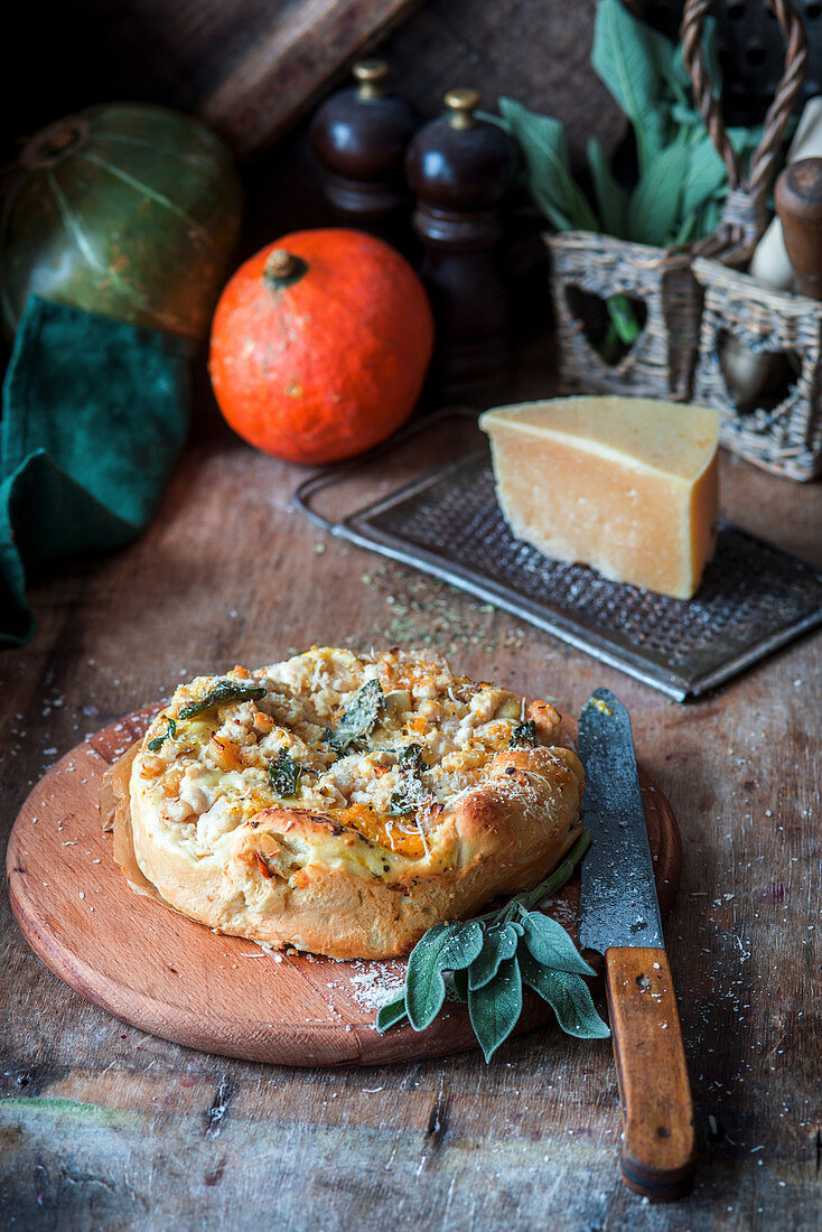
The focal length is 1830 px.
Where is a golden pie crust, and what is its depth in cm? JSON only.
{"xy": [345, 802], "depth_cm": 69.7}
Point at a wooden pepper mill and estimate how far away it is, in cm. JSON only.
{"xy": [465, 245], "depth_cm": 106.4}
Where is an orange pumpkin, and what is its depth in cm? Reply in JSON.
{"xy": [319, 345], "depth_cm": 99.4}
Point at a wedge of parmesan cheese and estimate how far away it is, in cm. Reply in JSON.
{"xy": [613, 485], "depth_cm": 90.7}
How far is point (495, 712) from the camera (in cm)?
74.3
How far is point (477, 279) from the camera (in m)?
1.082
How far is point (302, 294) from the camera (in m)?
0.999
